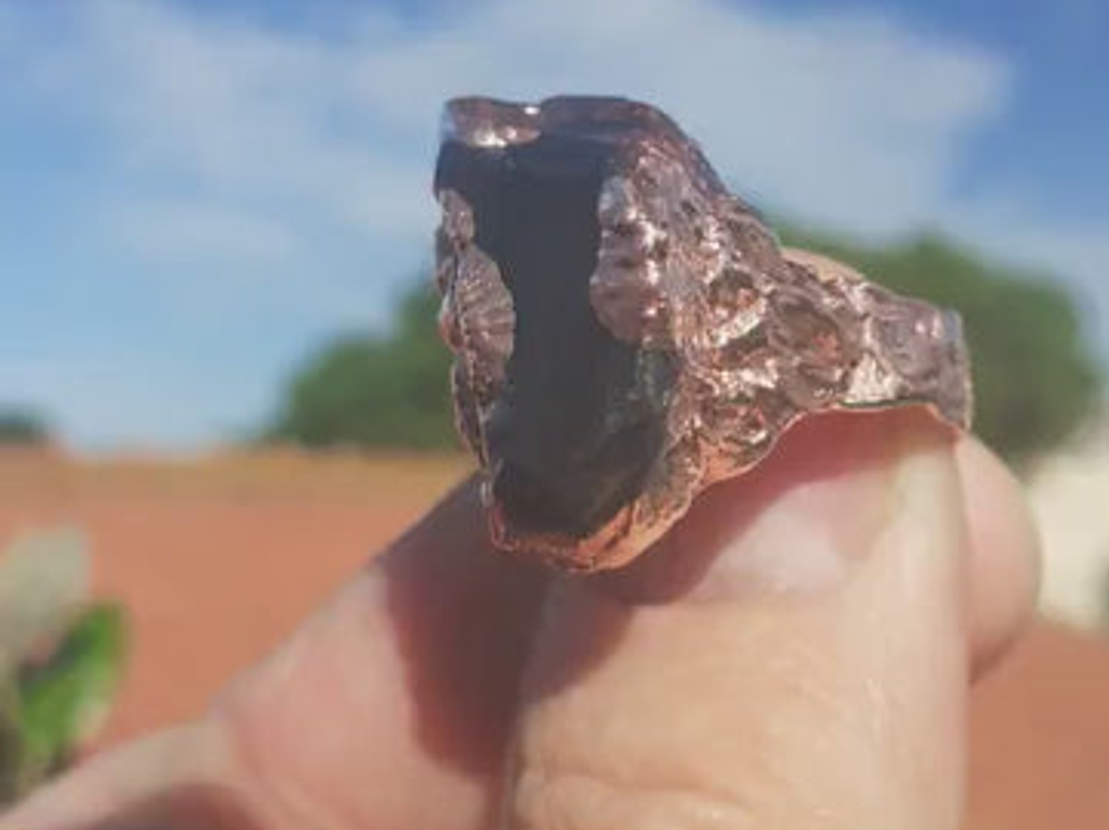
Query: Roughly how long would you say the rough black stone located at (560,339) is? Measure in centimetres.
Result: About 1.8 centimetres.
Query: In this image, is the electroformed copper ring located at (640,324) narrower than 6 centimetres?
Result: Yes.
